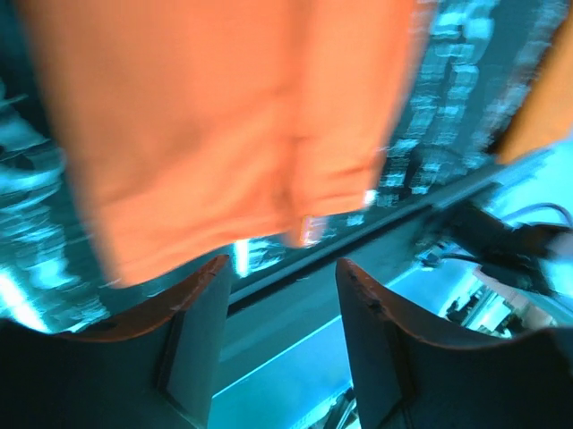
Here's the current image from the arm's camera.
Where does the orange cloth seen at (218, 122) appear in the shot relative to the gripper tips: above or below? Above.
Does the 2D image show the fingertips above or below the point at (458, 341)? Above.
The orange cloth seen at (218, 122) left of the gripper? Yes.
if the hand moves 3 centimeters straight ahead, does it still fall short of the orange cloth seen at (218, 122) Yes.
